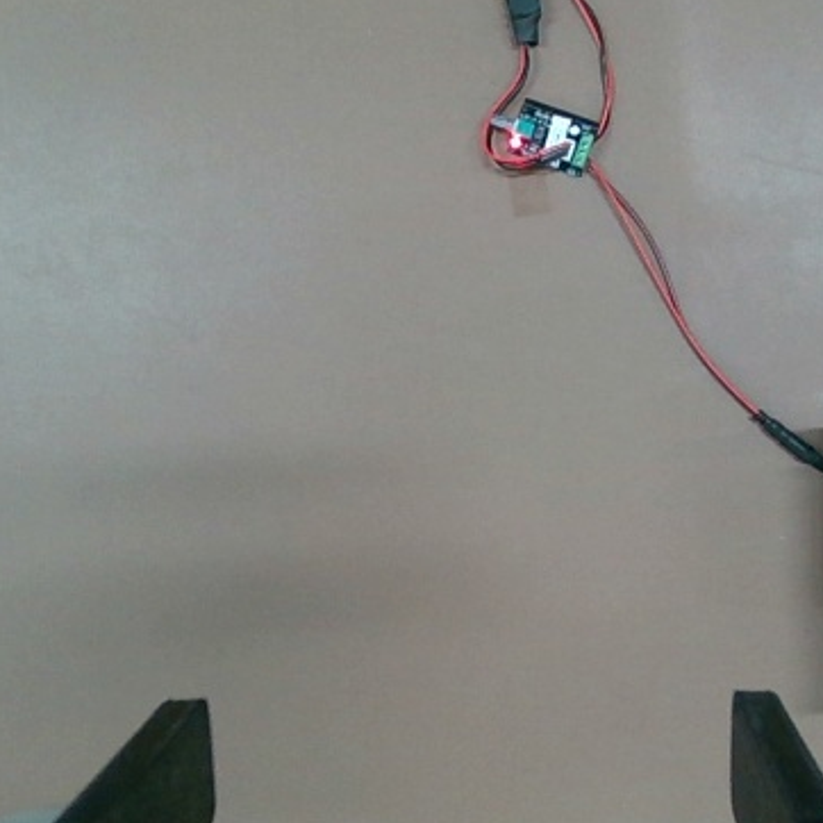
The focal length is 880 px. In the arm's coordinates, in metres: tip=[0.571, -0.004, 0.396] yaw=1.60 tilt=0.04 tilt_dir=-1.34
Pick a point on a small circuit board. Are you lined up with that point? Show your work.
Small circuit board: at (549, 128)
Going straight down, the gripper lands at: (541, 419)
Gap right in the picture: about 0.007 m
Gap up in the picture: about 0.181 m
Picture right, in the arm's axes = (cos(yaw), sin(yaw)) = (cos(1.60), sin(1.60)) = (-0.029, 1.000)
Picture up, in the arm's axes = (-sin(yaw), cos(yaw)) = (-1.000, -0.029)
Move = gap right * picture right + gap up * picture up = 0.007 * (-0.029, 1.000) + 0.181 * (-1.000, -0.029) = (-0.181, 0.002) m
New position = tip + move = (0.571, -0.004) + (-0.181, 0.002) = (0.390, -0.002) m
Distance to move = sqrt((-0.181)^2 + 0.002^2) = 0.181 m
Lined up (within 0.02 m)? 0.181 >= 0.02, so no
